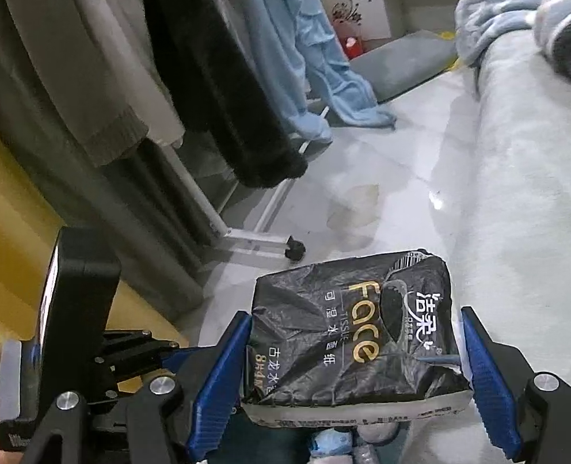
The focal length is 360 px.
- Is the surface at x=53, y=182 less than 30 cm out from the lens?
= no
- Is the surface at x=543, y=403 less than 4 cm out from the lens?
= no
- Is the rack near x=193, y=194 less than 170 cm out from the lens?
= yes
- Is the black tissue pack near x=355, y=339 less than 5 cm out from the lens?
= no
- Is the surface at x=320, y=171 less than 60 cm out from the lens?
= no
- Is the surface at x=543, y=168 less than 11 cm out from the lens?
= no
